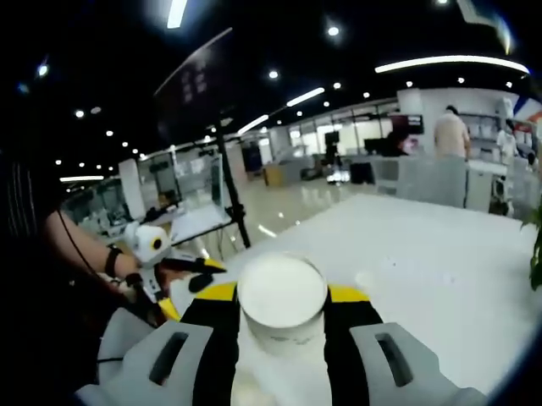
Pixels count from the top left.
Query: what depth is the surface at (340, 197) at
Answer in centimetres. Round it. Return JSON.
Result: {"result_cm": 389}
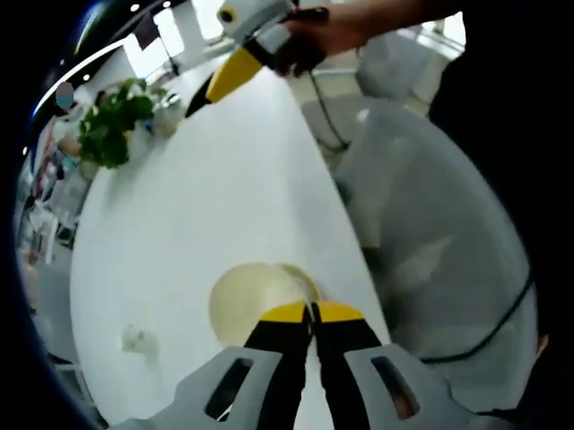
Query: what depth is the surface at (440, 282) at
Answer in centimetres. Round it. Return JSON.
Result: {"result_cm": 17}
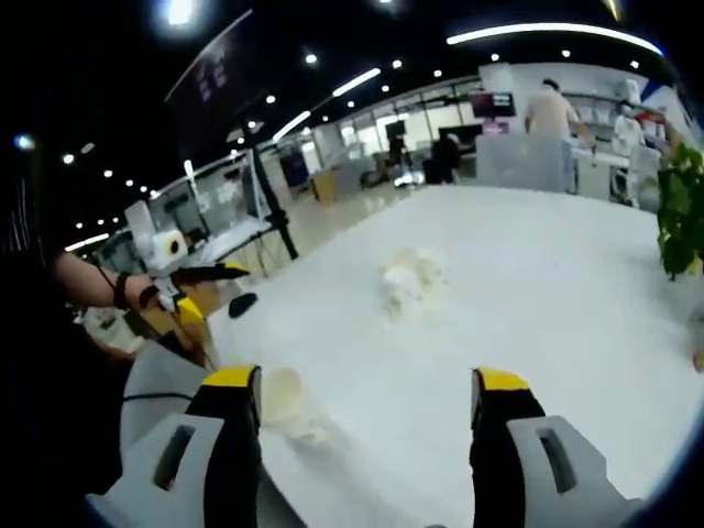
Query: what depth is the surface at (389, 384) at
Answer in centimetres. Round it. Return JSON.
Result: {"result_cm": 29}
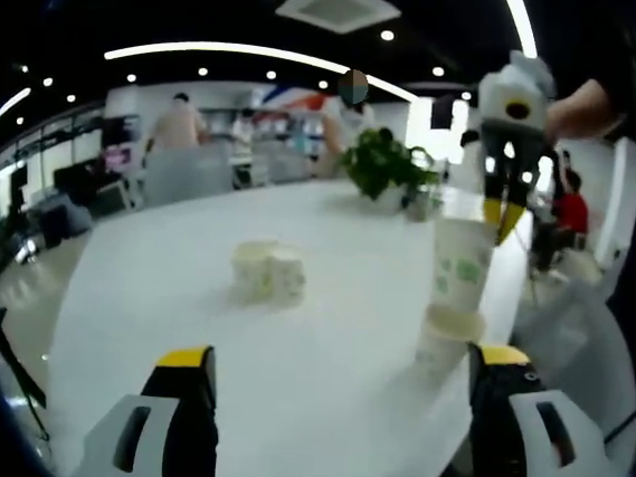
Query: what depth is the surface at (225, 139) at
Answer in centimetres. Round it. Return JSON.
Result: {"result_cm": 457}
